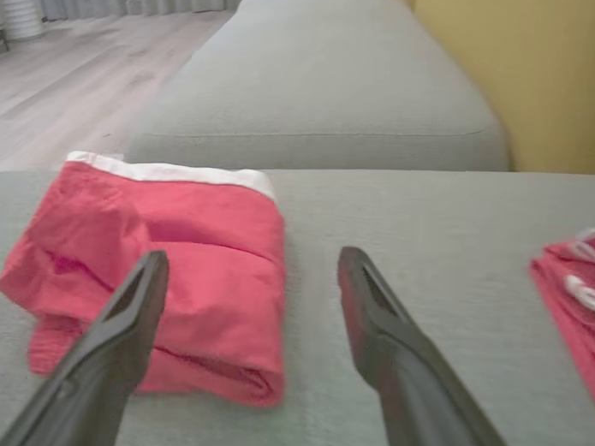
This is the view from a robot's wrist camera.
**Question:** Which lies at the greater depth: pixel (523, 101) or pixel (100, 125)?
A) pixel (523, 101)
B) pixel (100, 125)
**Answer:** B) pixel (100, 125)

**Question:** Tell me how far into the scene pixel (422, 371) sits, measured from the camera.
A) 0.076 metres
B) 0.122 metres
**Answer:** A) 0.076 metres

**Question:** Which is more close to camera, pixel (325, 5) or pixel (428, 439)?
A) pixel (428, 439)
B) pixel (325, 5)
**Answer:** A) pixel (428, 439)

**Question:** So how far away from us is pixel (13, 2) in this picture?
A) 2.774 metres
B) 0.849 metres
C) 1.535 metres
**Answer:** A) 2.774 metres

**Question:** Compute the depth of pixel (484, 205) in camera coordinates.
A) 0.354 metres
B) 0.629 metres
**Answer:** A) 0.354 metres

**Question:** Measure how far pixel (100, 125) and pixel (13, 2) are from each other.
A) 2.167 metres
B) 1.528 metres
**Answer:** A) 2.167 metres

